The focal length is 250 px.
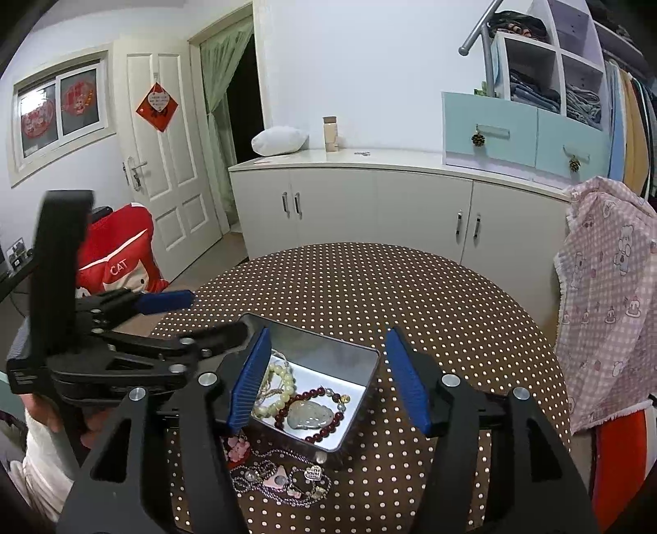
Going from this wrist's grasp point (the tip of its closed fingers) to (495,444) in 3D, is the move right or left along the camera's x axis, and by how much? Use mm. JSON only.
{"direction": "right", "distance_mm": 53}

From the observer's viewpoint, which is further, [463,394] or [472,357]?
[472,357]

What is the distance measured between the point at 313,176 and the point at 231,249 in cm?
134.0

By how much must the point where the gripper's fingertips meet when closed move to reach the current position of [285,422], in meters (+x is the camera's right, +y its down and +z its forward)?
(-0.041, 0.107, 0.075)

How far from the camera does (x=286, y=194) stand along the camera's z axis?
1113mm

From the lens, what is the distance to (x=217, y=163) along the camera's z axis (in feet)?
6.734

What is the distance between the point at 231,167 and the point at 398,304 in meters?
1.199

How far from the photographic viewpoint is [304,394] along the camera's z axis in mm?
228

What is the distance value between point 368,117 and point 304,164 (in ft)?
1.714

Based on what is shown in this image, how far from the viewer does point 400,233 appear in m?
0.962

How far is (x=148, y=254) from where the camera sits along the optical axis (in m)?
0.821

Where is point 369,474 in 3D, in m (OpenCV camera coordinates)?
(0.035, 0.171, 0.158)

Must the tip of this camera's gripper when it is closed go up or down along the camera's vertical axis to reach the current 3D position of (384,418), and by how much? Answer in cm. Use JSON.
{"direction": "down", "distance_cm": 10.3}

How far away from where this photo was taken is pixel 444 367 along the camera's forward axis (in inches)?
9.44

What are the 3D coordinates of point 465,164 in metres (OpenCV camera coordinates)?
(0.509, -0.384, 0.791)

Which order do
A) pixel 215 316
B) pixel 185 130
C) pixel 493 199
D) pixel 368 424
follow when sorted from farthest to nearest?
pixel 185 130 → pixel 493 199 → pixel 215 316 → pixel 368 424

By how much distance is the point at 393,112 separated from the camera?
1.106 meters

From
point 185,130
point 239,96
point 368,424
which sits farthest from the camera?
point 239,96

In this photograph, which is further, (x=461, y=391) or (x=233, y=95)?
(x=233, y=95)

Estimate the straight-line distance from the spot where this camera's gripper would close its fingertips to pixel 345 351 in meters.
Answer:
0.090

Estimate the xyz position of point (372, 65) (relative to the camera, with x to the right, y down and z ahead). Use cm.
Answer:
(23.0, -105.6, 99.6)

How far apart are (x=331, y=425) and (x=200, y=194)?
222.1 cm

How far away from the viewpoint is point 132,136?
1.158 m

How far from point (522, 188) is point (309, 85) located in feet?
4.080

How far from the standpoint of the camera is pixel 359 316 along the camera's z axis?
0.323 metres

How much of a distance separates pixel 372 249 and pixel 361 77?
115.2 centimetres

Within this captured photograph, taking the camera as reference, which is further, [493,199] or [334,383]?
[493,199]
